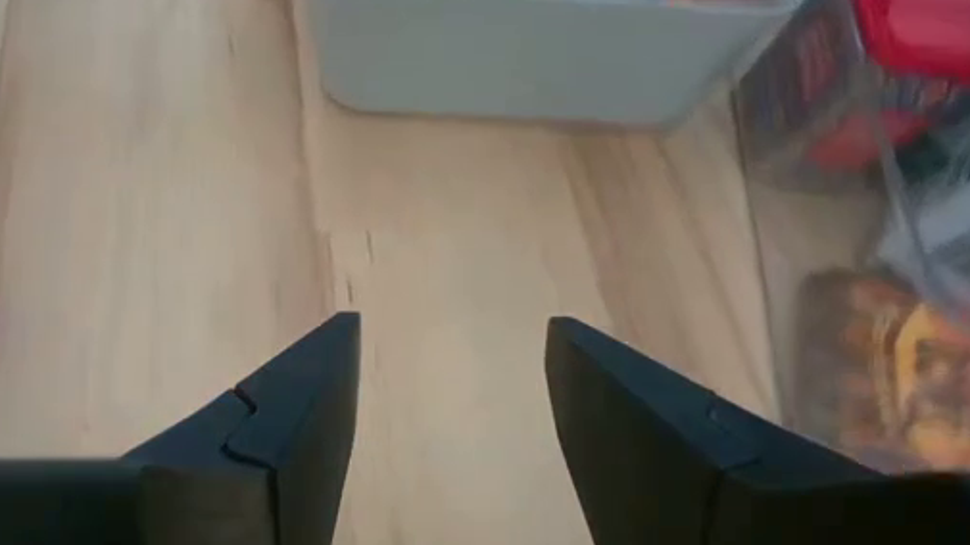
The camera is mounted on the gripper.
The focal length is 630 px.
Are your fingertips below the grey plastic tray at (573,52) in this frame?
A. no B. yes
B
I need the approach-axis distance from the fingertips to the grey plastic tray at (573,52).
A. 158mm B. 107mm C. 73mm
A
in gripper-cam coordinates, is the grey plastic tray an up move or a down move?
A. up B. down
A
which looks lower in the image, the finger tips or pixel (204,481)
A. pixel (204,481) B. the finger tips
A
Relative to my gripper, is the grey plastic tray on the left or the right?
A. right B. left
A
